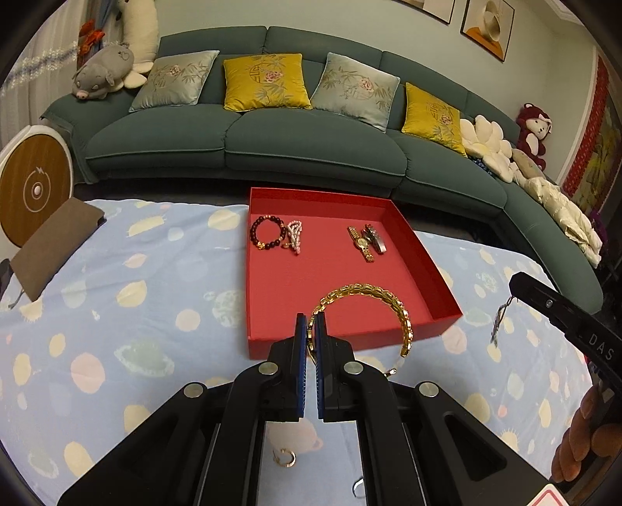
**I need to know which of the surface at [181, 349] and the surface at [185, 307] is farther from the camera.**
The surface at [185, 307].

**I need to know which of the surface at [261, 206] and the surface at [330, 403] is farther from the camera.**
The surface at [261, 206].

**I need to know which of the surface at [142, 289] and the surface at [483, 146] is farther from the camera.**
The surface at [483, 146].

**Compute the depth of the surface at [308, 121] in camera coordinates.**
34.2 inches.

